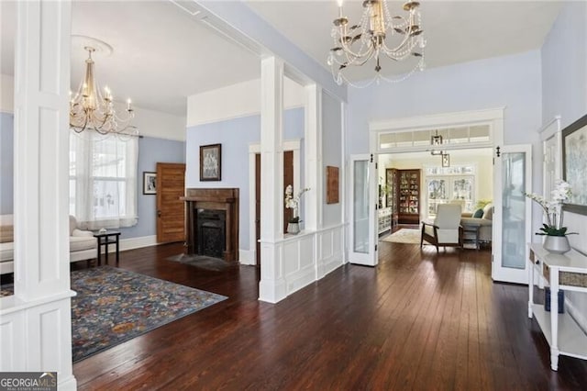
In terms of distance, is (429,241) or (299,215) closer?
(299,215)

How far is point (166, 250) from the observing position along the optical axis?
23.0 feet

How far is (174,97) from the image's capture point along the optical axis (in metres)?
6.63

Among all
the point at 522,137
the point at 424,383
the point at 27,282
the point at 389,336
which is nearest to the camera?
the point at 27,282

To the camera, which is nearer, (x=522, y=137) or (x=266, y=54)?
(x=266, y=54)

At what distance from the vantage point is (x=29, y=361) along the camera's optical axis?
171 cm

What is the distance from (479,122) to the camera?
185 inches

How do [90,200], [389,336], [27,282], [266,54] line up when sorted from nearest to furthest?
[27,282]
[389,336]
[266,54]
[90,200]

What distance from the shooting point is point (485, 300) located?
3727mm

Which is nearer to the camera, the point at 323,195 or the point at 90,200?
the point at 323,195

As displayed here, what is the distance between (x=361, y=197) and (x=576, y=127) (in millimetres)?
3184

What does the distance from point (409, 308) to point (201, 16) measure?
12.2 ft

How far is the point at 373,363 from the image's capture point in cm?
240

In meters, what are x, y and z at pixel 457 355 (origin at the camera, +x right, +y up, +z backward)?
(1.33, -1.30, -2.49)

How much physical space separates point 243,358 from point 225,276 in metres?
2.44

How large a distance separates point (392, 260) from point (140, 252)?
5.29 metres

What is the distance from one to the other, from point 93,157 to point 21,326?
18.9 feet

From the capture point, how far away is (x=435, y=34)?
3959 millimetres

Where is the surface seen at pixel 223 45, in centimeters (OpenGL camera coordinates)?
(-96, 206, -422)

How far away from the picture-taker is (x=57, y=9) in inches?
70.7

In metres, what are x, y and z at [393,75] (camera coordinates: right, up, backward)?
(1.70, 2.04, -5.25)

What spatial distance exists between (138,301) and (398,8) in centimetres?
453

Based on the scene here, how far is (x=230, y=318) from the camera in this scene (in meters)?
3.23
